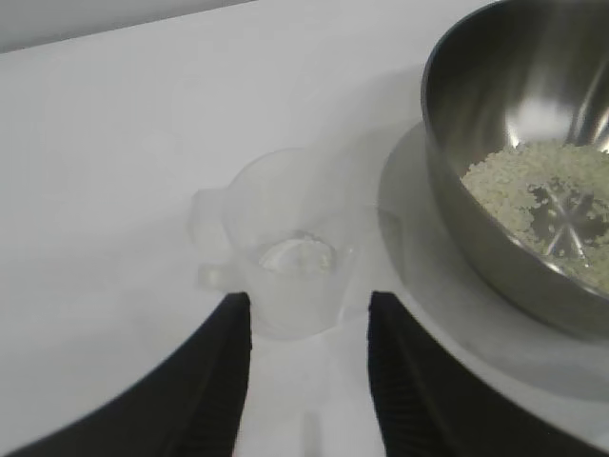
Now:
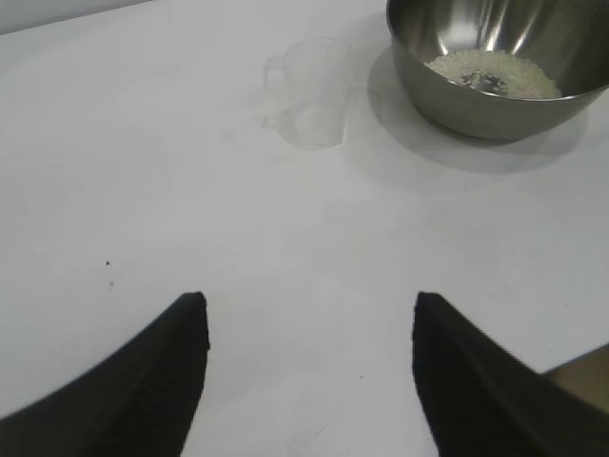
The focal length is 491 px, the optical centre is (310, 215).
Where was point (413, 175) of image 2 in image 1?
hidden
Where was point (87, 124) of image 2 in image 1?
out of view
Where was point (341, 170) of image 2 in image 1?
[335, 390]
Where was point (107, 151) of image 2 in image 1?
out of view
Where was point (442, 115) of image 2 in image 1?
[528, 301]
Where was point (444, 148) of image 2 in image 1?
[520, 338]
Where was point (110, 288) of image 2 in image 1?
out of view
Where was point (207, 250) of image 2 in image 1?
out of view
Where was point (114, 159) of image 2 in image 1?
out of view
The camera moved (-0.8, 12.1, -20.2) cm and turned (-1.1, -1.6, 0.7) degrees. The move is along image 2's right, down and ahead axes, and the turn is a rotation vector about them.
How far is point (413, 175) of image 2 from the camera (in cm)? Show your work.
Match in image 1: hidden, so can't triangulate
Estimated depth ≈ 43.9 cm
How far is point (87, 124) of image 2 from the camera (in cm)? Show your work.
Match in image 1: out of view, so can't triangulate
Estimated depth ≈ 47.6 cm
